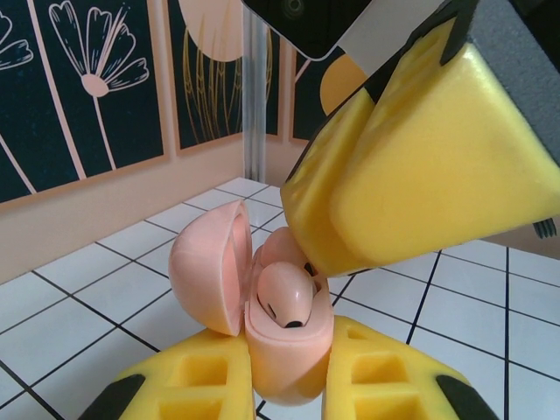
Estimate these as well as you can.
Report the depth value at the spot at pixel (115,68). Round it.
~21 in
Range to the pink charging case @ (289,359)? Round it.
~3 in
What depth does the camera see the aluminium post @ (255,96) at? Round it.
~33 in
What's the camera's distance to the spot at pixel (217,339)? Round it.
~3 in
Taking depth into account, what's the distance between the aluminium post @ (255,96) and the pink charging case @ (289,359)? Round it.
~32 in
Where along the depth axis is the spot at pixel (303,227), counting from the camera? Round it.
~3 in
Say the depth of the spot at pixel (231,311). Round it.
~3 in
